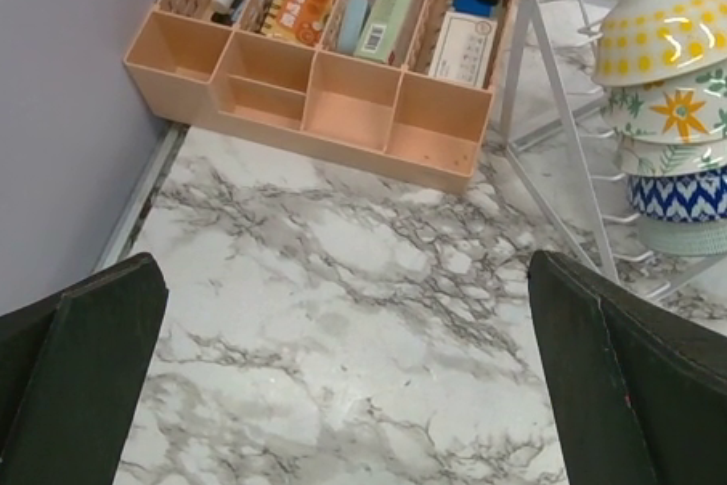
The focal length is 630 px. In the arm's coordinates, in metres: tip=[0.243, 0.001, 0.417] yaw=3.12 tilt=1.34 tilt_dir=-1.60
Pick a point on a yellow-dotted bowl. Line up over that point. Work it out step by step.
Yellow-dotted bowl: pixel (676, 24)
Spot straight below the gripper: (355, 435)
Gap right in the picture ≈ 0.213 m
Gap up in the picture ≈ 0.234 m
Picture right, in the arm's axes = (cos(yaw), sin(yaw)) = (cos(3.12), sin(3.12)) = (-1.000, 0.022)
Picture up, in the arm's axes = (-sin(yaw), cos(yaw)) = (-0.022, -1.000)
Move = gap right × picture right + gap up × picture up = 0.213 × (-1.000, 0.022) + 0.234 × (-0.022, -1.000) = (-0.218, -0.229) m
New position = tip + move = (0.243, 0.001) + (-0.218, -0.229) = (0.025, -0.228) m
Distance to move = √((-0.218)² + (-0.229)²) = 0.316 m
Already lined up (within 0.02 m)? 0.316 ≥ 0.02, so no
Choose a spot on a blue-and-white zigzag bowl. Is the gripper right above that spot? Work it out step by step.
Blue-and-white zigzag bowl: pixel (726, 193)
Spot straight below the gripper: (355, 435)
Gap right in the picture ≈ 0.266 m
Gap up in the picture ≈ 0.146 m
Picture right, in the arm's axes = (cos(yaw), sin(yaw)) = (cos(3.12), sin(3.12)) = (-1.000, 0.022)
Picture up, in the arm's axes = (-sin(yaw), cos(yaw)) = (-0.022, -1.000)
Move = gap right × picture right + gap up × picture up = 0.266 × (-1.000, 0.022) + 0.146 × (-0.022, -1.000) = (-0.269, -0.140) m
New position = tip + move = (0.243, 0.001) + (-0.269, -0.140) = (-0.026, -0.139) m
Distance to move = √((-0.269)² + (-0.140)²) = 0.303 m
Lined up (within 0.02 m)? 0.303 ≥ 0.02, so no
